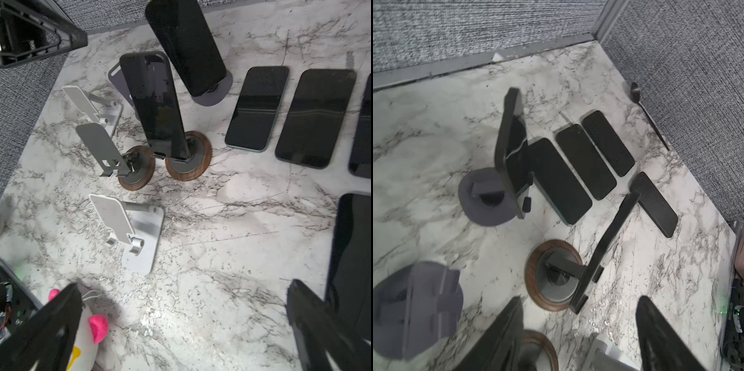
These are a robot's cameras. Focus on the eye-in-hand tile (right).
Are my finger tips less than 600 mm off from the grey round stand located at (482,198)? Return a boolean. true
